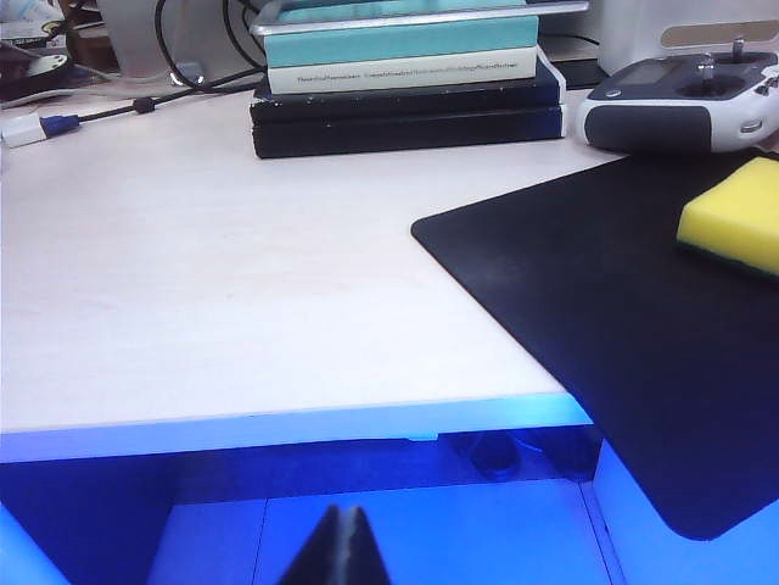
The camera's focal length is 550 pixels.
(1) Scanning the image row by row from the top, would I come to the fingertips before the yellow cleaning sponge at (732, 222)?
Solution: No.
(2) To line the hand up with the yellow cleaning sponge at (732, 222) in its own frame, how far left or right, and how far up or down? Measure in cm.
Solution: The gripper should go 19.8 centimetres to the right and 4.0 centimetres down.
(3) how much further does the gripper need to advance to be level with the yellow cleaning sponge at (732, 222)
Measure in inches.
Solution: 9.3 inches ahead.
